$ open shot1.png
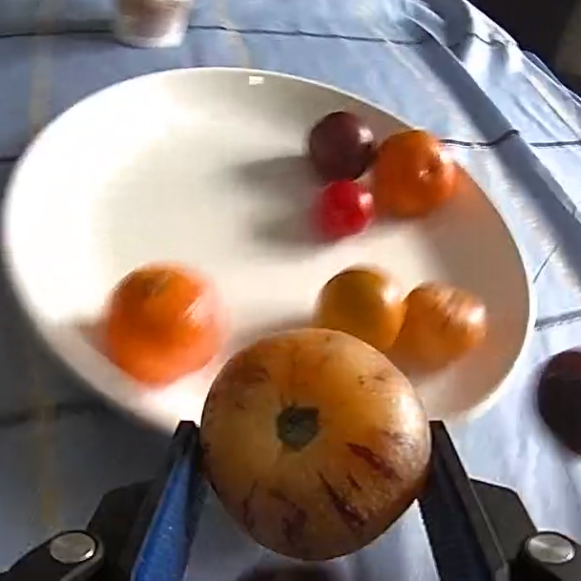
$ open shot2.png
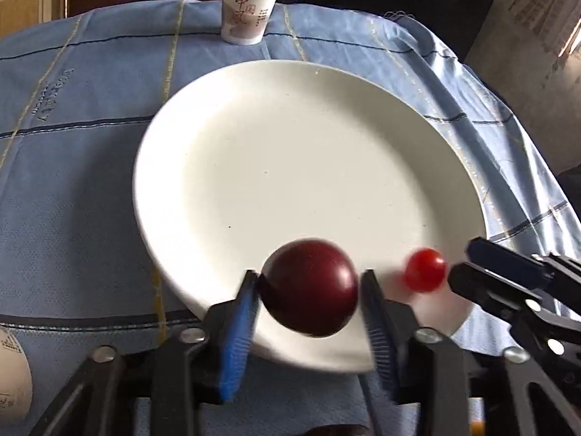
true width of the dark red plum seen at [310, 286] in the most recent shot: 3.7 cm
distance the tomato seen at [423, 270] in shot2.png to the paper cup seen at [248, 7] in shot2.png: 31.2 cm
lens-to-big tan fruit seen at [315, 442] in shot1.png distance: 10.2 cm
